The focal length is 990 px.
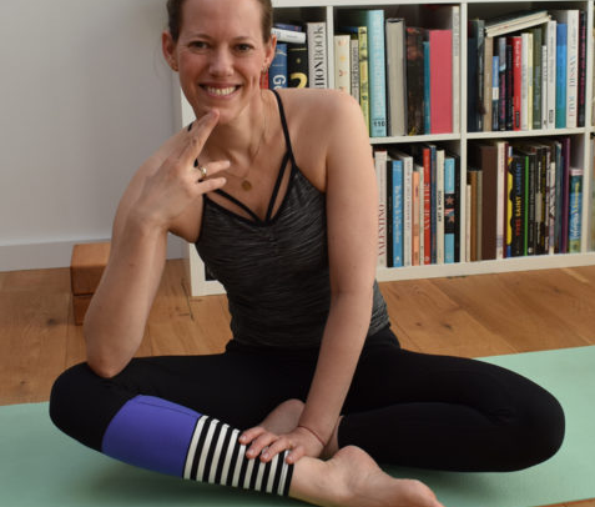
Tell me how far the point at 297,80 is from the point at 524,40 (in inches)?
26.7

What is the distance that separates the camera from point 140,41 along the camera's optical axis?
10.1 ft

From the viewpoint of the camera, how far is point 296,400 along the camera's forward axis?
1.65 m

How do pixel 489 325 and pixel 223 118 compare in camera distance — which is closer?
pixel 223 118

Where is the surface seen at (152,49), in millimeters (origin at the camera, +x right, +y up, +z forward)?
(-450, 634, 3093)

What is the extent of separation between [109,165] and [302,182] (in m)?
1.70

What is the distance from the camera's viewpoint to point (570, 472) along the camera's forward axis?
63.1 inches

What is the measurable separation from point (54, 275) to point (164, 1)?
91 cm

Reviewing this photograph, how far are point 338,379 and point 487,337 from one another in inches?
36.7

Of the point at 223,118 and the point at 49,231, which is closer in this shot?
the point at 223,118

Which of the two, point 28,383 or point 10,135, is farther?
point 10,135

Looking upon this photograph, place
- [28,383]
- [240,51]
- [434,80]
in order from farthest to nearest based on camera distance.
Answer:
1. [434,80]
2. [28,383]
3. [240,51]

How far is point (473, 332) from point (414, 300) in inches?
12.7

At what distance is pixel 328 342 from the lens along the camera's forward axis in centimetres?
154

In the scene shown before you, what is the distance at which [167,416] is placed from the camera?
1.48 m

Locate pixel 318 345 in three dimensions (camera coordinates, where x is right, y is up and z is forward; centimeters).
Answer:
(4, -16, 168)

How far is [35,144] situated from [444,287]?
134cm

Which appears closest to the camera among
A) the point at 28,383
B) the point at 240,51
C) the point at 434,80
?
the point at 240,51

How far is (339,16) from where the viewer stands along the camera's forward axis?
9.64ft

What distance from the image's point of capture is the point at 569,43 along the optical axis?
2.89 meters

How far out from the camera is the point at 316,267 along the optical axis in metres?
1.63

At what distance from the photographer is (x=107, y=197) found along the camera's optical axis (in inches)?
125

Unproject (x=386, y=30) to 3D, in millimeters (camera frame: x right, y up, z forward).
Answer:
(252, 633, 2823)
